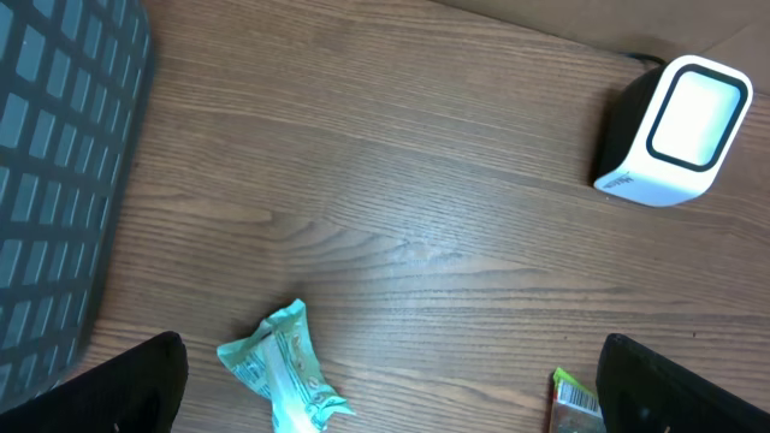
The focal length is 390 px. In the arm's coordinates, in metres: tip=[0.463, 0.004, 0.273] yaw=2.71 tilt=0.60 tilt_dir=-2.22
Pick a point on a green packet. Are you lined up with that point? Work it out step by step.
Green packet: pixel (271, 360)
Where the gripper would land if lowered straight down: (341, 290)
Gap right in the image ≈ -0.056 m
Gap up in the image ≈ -0.053 m
Image right, in the arm's axes = (cos(yaw), sin(yaw)) = (cos(2.71), sin(2.71)) = (-0.908, 0.418)
Image up, in the arm's axes = (-sin(yaw), cos(yaw)) = (-0.418, -0.908)
Move = gap right · image right + gap up · image up = -0.056 · (-0.908, 0.418) + (-0.053) · (-0.418, -0.908) = (0.073, 0.025) m
Target = tip + move = (0.463, 0.004) + (0.073, 0.025) = (0.536, 0.029) m
Length of the move = √(0.073² + 0.025²) = 0.077 m
Lined up (within 0.02 m)? 0.077 ≥ 0.02, so no
